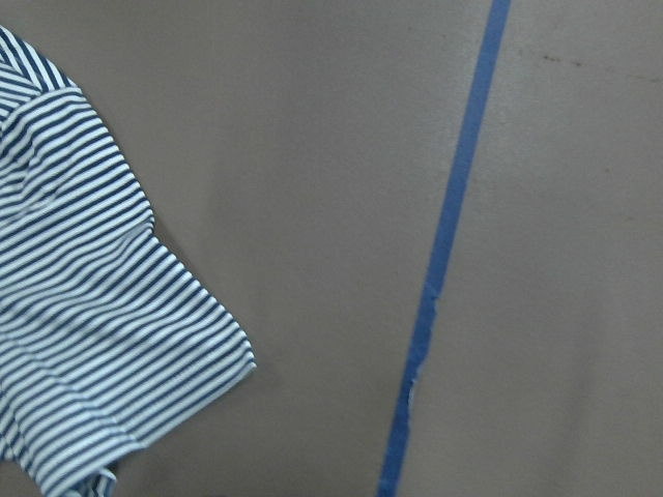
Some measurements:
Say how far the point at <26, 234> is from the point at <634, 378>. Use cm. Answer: About 33.1 cm.
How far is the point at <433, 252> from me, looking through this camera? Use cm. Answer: About 25.8 cm.
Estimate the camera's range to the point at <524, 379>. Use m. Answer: About 0.246 m.
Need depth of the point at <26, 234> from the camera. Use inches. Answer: About 10.3 in.
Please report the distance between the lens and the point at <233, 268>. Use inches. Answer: About 10.4 in.
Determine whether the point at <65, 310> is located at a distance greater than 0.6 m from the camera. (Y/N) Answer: N.
